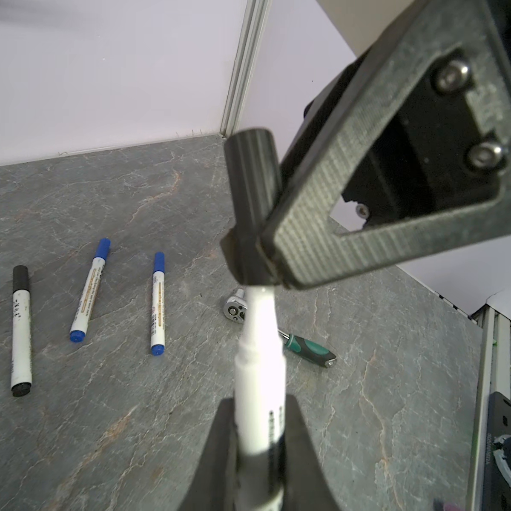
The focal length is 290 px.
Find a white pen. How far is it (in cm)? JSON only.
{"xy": [20, 354], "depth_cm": 25.7}
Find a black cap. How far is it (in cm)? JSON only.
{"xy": [20, 270], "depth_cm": 31.3}
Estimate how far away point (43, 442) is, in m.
0.232
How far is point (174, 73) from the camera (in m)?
0.599
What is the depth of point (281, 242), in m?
0.062
